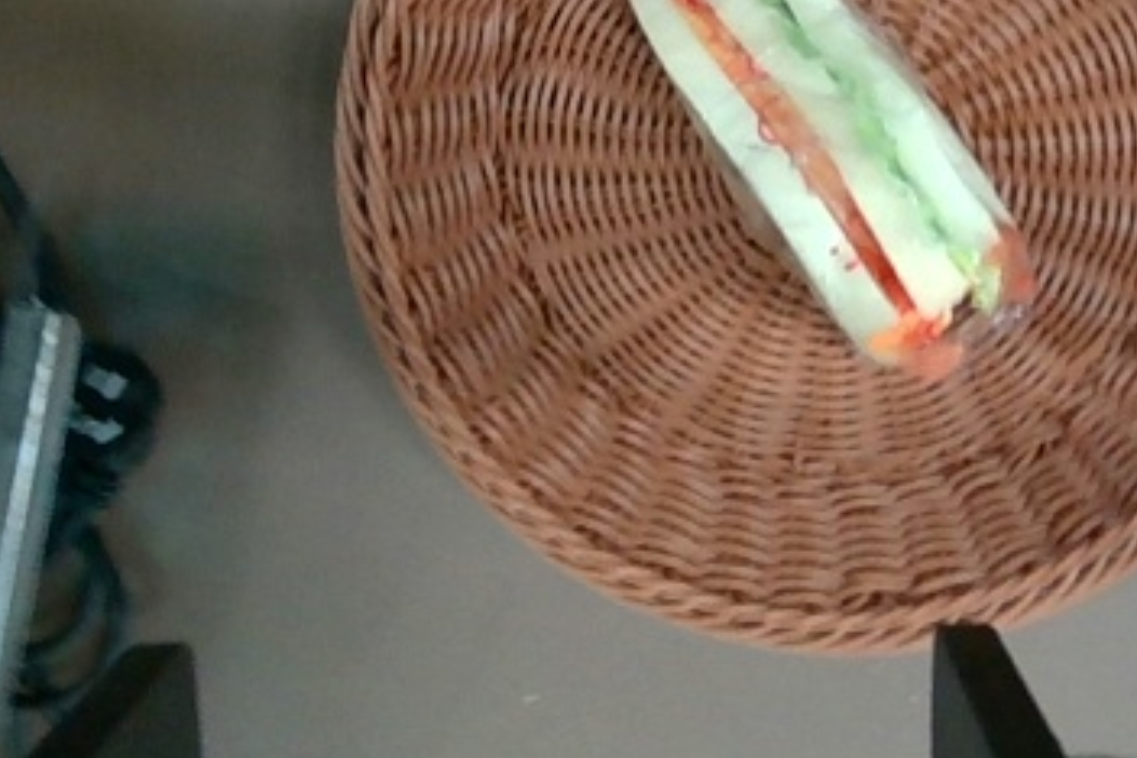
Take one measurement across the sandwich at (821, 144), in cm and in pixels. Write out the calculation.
Real span ≈ 5.1 cm
Endpoints: (751, 194), (915, 78)
Span in pixels = sqrt((915 - 751)^2 + (194 - 78)^2) = 201 px
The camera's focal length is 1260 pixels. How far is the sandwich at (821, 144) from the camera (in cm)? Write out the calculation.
Distance = focal length * real span / span in pixels = 1260 * 5.1 / 201 = 32.0 cm
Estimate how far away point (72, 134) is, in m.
0.43
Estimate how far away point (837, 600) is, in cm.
39.3
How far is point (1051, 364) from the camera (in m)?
0.41
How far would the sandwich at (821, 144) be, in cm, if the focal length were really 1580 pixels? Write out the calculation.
Distance = focal length * real span / span in pixels = 1580 * 5.1 / 201 = 40.1 cm
